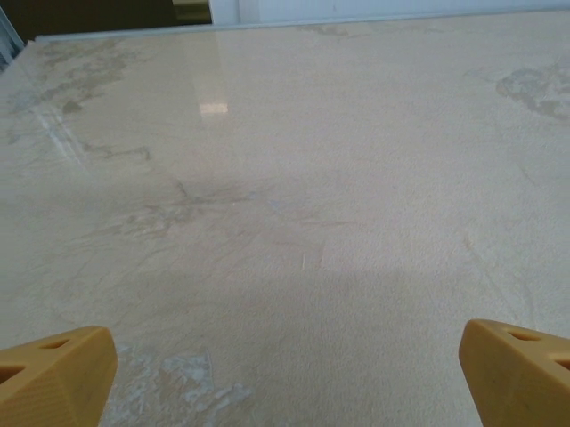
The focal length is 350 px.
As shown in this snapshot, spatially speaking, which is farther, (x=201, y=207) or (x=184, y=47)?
(x=184, y=47)

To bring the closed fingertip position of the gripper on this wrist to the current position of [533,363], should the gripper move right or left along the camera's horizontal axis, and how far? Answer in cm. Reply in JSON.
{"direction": "right", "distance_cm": 4.7}

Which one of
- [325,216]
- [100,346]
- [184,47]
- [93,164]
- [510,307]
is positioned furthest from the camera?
[184,47]

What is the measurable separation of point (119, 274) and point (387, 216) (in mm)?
157

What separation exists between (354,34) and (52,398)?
15.20 inches

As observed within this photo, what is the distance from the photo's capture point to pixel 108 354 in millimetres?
93

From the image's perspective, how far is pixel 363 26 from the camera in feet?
1.221

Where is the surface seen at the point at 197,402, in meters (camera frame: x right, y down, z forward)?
(-0.037, 0.082, 0.150)

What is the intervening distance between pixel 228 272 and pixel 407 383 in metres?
0.101

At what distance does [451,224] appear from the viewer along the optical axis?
0.669 ft

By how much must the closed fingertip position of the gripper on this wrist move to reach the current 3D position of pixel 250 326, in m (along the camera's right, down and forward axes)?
(-0.017, 0.021, 0.077)

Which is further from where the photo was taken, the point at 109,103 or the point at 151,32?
the point at 151,32

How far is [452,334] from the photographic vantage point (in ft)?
0.537

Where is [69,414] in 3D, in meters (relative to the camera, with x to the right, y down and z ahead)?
(-0.047, 0.045, 0.077)

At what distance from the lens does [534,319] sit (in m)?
0.167

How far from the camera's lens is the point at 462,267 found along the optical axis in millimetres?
186

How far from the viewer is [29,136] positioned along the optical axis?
0.895 feet

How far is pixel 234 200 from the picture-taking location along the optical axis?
8.74 inches

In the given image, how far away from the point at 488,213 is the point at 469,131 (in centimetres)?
7.9

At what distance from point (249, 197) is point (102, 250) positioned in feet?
0.301

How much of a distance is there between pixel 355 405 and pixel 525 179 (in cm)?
18.1

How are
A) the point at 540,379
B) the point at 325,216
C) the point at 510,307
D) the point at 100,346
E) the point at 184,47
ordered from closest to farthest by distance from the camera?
the point at 540,379, the point at 100,346, the point at 510,307, the point at 325,216, the point at 184,47

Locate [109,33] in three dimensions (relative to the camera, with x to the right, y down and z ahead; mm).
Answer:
(-195, -203, 390)

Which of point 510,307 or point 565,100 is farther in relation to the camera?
point 565,100

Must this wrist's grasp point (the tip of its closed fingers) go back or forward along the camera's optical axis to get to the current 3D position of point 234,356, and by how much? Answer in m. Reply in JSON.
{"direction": "forward", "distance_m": 0.068}

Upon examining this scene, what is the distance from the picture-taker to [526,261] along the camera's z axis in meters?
0.187

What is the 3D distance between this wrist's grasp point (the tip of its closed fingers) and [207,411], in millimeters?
81
